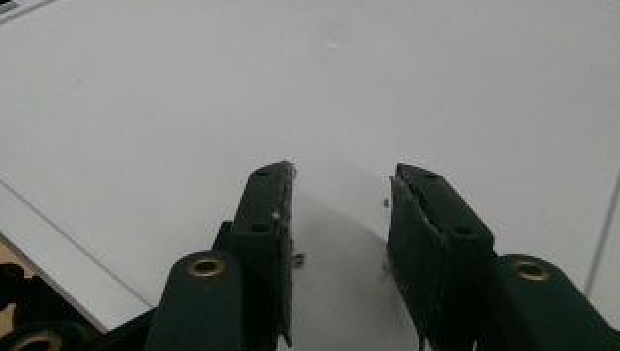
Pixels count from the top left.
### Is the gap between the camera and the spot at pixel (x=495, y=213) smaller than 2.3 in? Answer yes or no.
no

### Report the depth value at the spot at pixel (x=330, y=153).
around 138 mm

